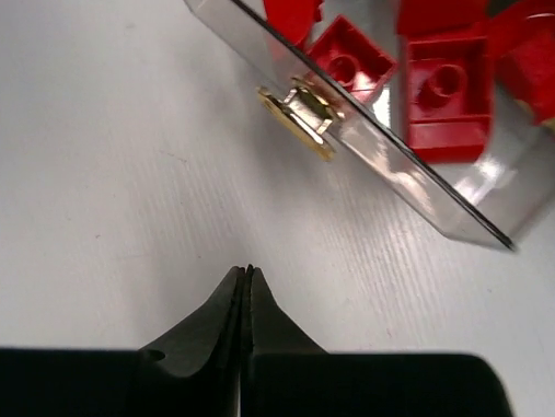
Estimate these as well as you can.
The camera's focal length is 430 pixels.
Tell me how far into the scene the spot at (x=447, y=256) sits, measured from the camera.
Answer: roughly 10.7 in
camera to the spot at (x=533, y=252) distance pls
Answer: roughly 10.6 in
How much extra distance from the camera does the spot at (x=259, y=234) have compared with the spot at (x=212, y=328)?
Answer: roughly 7.5 in
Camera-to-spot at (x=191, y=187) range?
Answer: roughly 11.2 in
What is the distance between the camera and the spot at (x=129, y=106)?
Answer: roughly 11.4 in
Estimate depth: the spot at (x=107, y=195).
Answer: roughly 11.3 in
